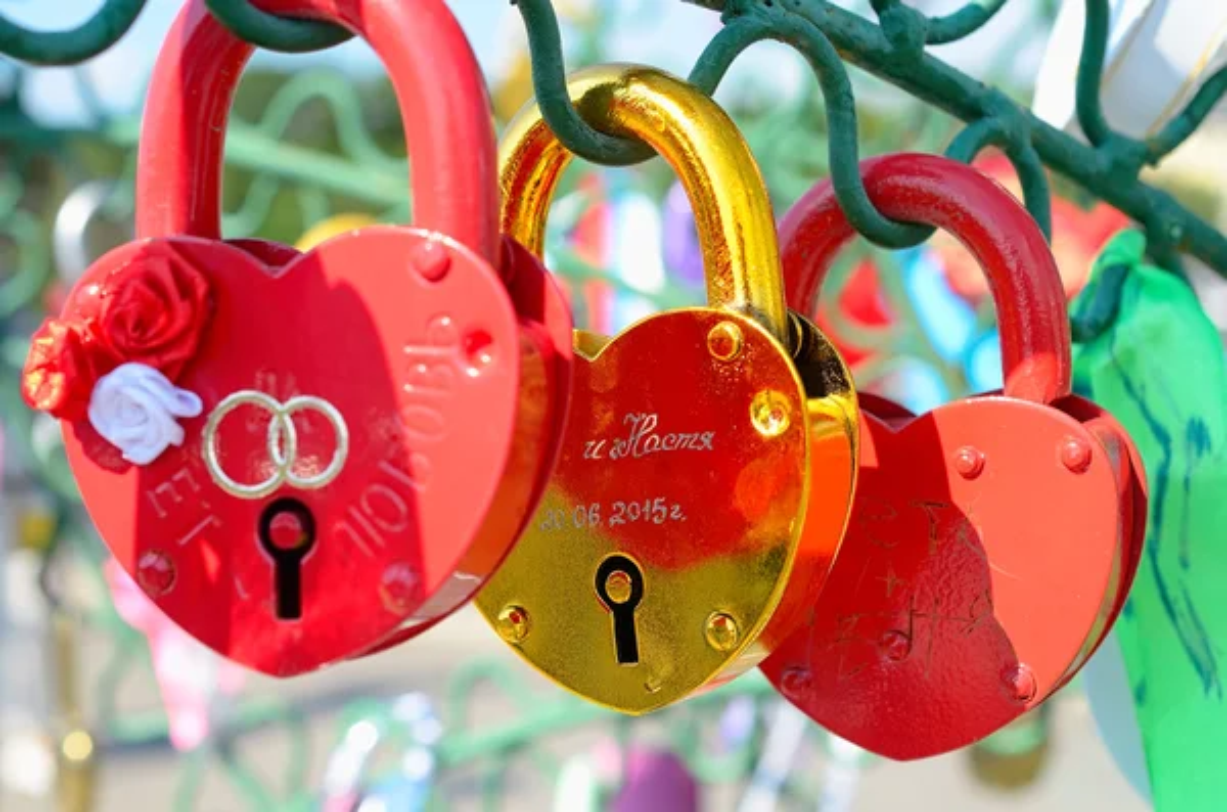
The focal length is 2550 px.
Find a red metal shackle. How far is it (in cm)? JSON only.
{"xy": [976, 232], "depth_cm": 37.7}
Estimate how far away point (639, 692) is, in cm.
33.6
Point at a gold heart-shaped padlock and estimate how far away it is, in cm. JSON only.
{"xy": [679, 434], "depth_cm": 33.3}
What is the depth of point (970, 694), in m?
0.370
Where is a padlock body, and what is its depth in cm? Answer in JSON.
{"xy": [344, 444], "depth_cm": 28.8}
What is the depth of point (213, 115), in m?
0.315
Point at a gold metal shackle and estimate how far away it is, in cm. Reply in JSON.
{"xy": [692, 160], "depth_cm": 33.6}
